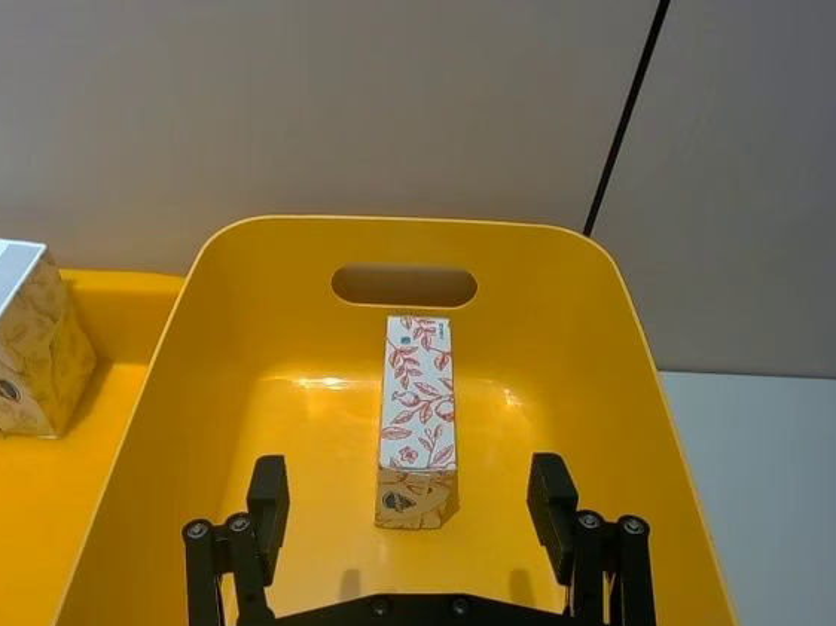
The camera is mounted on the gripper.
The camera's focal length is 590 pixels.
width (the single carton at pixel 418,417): 0.036 metres
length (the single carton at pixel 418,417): 0.113 metres
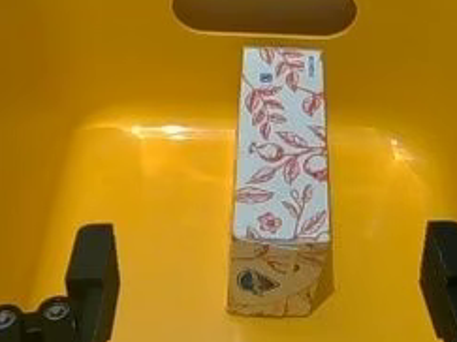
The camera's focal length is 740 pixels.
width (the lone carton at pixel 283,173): 0.036 metres
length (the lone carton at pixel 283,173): 0.115 metres
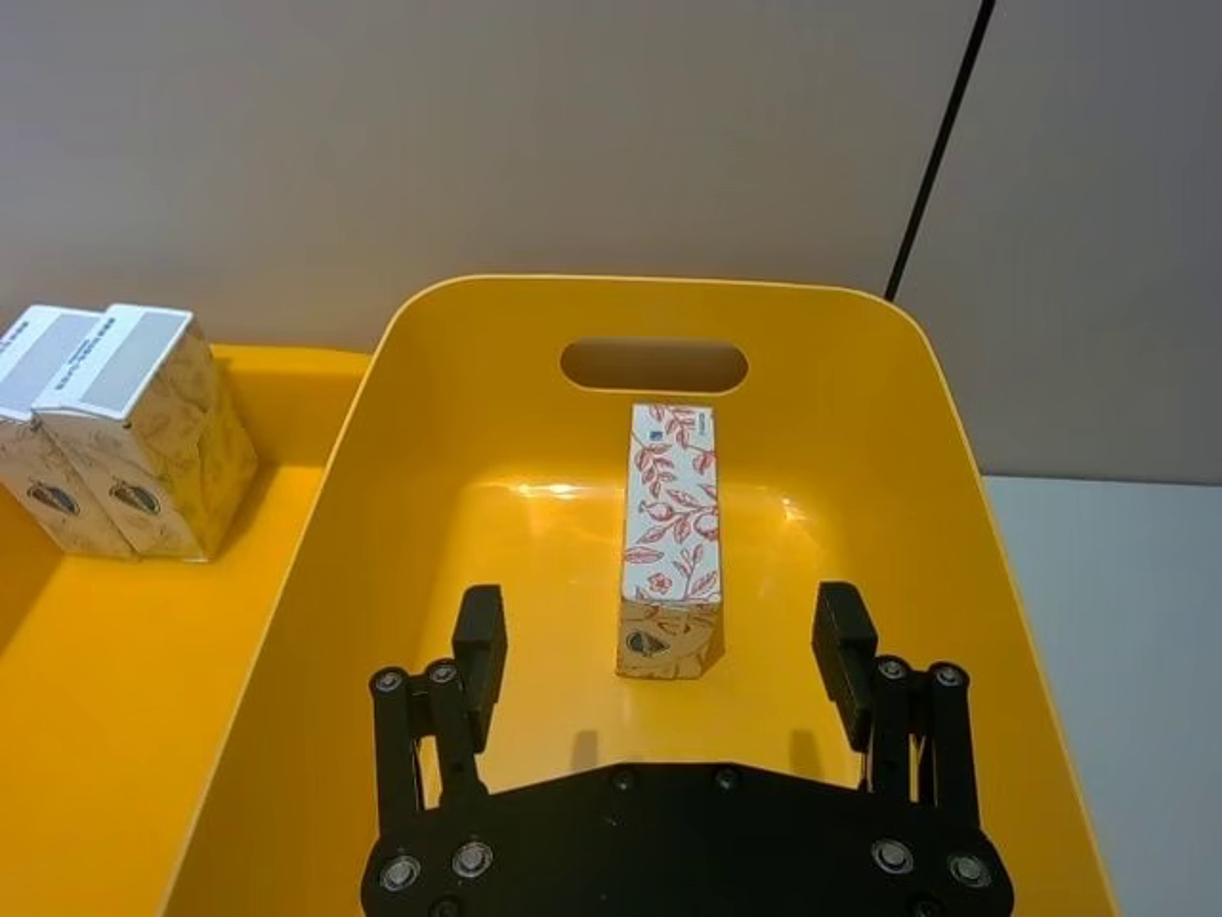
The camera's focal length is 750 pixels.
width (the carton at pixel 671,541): 0.036 metres
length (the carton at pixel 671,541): 0.115 metres
